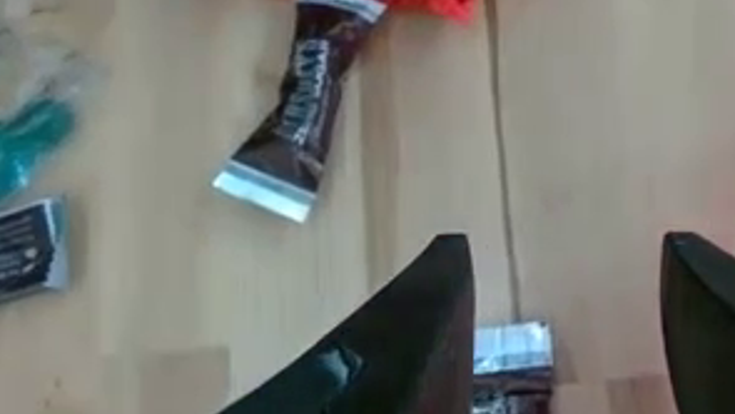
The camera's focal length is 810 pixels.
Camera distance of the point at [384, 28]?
Around 27.0 cm.
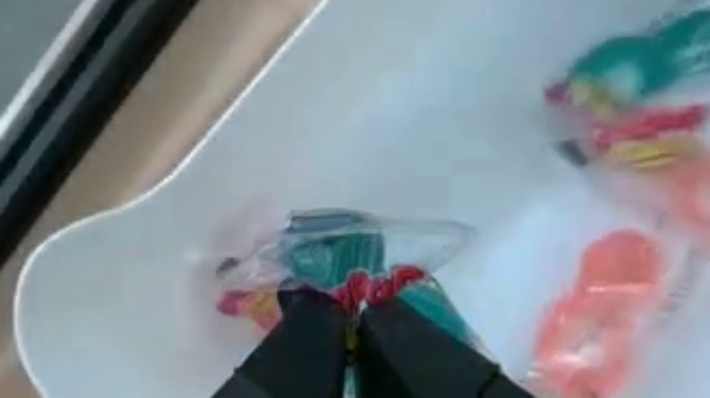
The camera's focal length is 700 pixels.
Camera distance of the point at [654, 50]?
Around 18.9 cm.
